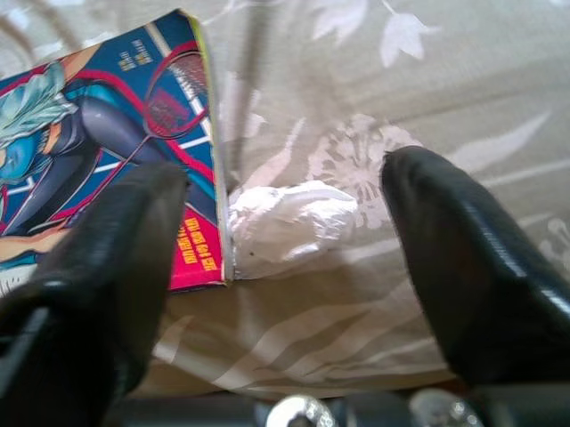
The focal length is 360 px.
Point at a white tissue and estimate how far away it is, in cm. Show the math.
Pixel: (281, 227)
Endpoints: (233, 235), (354, 220)
Apparent size = √((354 − 233)² + (235 − 220)²) = 122 px
True size ≈ 5.6 cm
Depth = focal length × true size / apparent size = 360 × 5.6 / 122 = 16.5 cm
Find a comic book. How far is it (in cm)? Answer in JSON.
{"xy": [121, 104], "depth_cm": 19.2}
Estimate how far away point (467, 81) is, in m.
0.166
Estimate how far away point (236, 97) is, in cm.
19.2
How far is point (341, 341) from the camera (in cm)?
17.4
